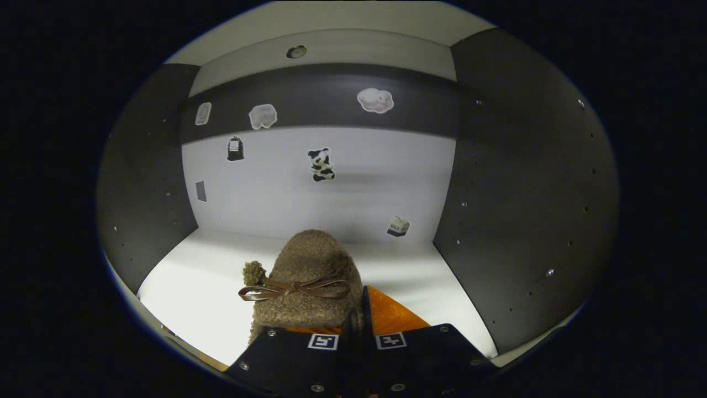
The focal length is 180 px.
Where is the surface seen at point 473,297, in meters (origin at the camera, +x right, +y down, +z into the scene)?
(0.152, 0.136, 0.155)

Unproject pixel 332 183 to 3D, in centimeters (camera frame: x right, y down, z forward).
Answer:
(-3.1, -3.1, 24.6)

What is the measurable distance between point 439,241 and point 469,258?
0.094m

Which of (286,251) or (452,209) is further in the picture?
(452,209)

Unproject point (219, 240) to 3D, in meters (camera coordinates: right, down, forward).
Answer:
(-0.263, 0.081, 0.258)

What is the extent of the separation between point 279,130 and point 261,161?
0.189 ft

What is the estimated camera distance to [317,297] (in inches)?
3.56

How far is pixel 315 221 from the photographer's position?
273mm

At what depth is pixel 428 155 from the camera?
232 mm

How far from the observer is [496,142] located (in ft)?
0.441

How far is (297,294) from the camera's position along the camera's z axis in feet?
0.297

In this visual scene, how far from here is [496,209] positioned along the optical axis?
0.145m

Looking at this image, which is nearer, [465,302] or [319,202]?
[465,302]

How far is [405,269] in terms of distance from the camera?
0.237 metres

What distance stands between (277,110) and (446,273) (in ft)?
1.186

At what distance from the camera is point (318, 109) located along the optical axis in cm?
19.6

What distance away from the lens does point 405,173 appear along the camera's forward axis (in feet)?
0.804

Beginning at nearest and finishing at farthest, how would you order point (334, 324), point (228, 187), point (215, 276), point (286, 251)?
point (334, 324)
point (286, 251)
point (215, 276)
point (228, 187)

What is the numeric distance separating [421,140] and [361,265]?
224 mm

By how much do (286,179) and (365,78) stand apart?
0.648 ft

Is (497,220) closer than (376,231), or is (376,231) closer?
(497,220)

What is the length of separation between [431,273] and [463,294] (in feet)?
0.218

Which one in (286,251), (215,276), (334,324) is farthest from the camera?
(215,276)
